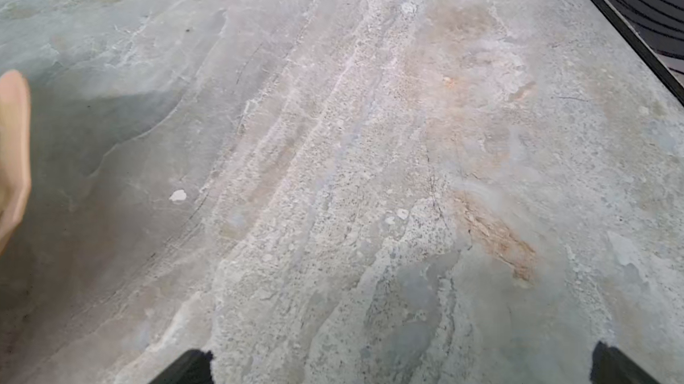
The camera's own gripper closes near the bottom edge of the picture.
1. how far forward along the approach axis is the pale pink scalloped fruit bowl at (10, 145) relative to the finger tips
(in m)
0.083 metres
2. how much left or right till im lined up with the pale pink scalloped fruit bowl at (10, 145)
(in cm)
left by 15.8 centimetres
